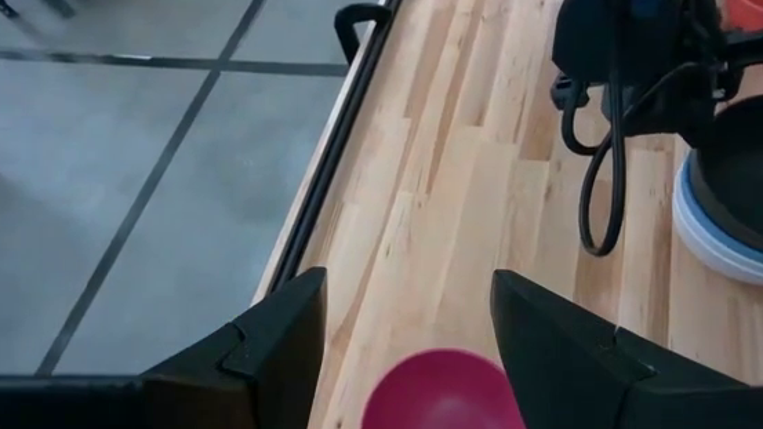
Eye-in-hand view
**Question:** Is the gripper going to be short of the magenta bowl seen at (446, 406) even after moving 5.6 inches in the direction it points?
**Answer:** yes

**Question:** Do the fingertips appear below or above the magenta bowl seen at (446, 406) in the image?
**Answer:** above

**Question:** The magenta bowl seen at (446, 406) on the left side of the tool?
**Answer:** no

